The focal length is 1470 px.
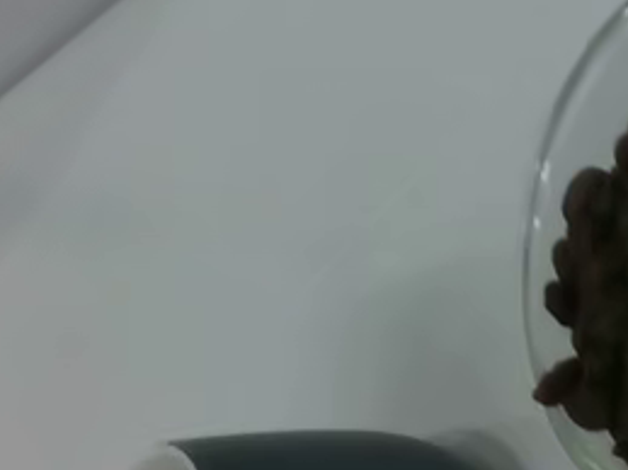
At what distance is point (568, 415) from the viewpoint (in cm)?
23.3

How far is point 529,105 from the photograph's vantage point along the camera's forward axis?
15.28 inches

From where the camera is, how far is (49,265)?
70.8cm

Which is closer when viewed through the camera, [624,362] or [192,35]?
[624,362]

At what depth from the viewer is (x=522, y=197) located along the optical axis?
1.264ft

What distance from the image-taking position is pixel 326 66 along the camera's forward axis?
49.3 cm

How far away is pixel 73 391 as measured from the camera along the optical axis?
0.655 meters

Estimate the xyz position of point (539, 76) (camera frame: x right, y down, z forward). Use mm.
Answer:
(59, -42, 387)

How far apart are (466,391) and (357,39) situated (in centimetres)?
13.6

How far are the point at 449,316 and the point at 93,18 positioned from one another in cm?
34.6

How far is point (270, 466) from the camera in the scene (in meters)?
0.341

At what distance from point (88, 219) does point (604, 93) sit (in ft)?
1.492

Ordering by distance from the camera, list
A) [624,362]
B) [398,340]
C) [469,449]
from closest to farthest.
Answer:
[624,362], [469,449], [398,340]

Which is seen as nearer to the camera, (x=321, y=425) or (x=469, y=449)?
(x=469, y=449)

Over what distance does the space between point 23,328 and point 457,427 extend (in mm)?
376

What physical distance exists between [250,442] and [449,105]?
12.3cm

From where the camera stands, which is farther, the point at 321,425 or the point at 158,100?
the point at 158,100

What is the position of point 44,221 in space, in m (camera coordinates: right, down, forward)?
(-0.129, -0.006, 0.721)

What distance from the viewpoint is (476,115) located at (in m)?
0.410

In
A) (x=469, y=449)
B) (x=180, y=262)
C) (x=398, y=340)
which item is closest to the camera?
(x=469, y=449)

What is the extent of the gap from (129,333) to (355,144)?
0.180m

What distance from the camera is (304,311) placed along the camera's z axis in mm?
482

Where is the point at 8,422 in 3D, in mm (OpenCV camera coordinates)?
(-147, 91, 726)
